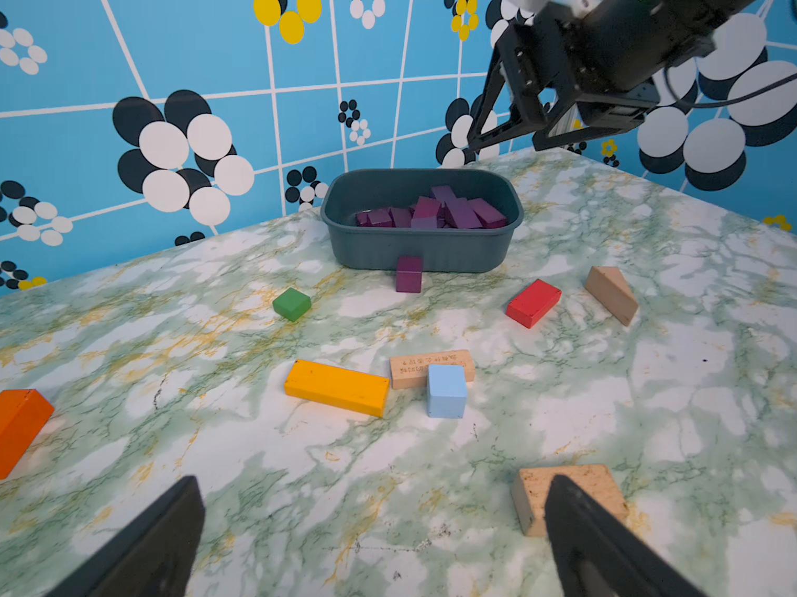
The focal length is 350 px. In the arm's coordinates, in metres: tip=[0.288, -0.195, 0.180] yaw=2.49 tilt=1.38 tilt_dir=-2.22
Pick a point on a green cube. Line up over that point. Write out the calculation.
Green cube: at (291, 304)
Spot straight below the gripper: below the picture
Offset right in the picture ≈ -0.086 m
Offset up in the picture ≈ 0.259 m
Picture right, in the arm's axes = (cos(yaw), sin(yaw)) = (cos(2.49), sin(2.49)) = (-0.795, 0.606)
Picture up, in the arm's axes = (-sin(yaw), cos(yaw)) = (-0.606, -0.795)
Move = offset right * picture right + offset up * picture up = -0.086 * (-0.795, 0.606) + 0.259 * (-0.606, -0.795) = (-0.089, -0.258) m
Target = tip + move = (0.288, -0.195) + (-0.089, -0.258) = (0.199, -0.453) m
Length of the move = sqrt((-0.089)^2 + (-0.258)^2) = 0.273 m
Lined up already (within 0.02 m)? 0.273 >= 0.02, so no
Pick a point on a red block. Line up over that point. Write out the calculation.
Red block: at (533, 302)
Spot straight below the gripper: below the picture
Offset right in the picture ≈ 0.174 m
Offset up in the picture ≈ 0.247 m
Picture right, in the arm's axes = (cos(yaw), sin(yaw)) = (cos(2.49), sin(2.49)) = (-0.795, 0.606)
Picture up, in the arm's axes = (-sin(yaw), cos(yaw)) = (-0.606, -0.795)
Move = offset right * picture right + offset up * picture up = 0.174 * (-0.795, 0.606) + 0.247 * (-0.606, -0.795) = (-0.288, -0.091) m
Target = tip + move = (0.288, -0.195) + (-0.288, -0.091) = (0.000, -0.286) m
Length of the move = sqrt((-0.288)^2 + (-0.091)^2) = 0.302 m
Lined up already (within 0.02 m)? 0.302 >= 0.02, so no
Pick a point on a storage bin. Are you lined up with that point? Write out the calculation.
Storage bin: at (418, 250)
Spot straight below the gripper: below the picture
Offset right in the picture ≈ 0.058 m
Offset up in the picture ≈ 0.312 m
Picture right, in the arm's axes = (cos(yaw), sin(yaw)) = (cos(2.49), sin(2.49)) = (-0.795, 0.606)
Picture up, in the arm's axes = (-sin(yaw), cos(yaw)) = (-0.606, -0.795)
Move = offset right * picture right + offset up * picture up = 0.058 * (-0.795, 0.606) + 0.312 * (-0.606, -0.795) = (-0.235, -0.213) m
Target = tip + move = (0.288, -0.195) + (-0.235, -0.213) = (0.053, -0.408) m
Length of the move = sqrt((-0.235)^2 + (-0.213)^2) = 0.317 m
Lined up (within 0.02 m)? 0.317 >= 0.02, so no
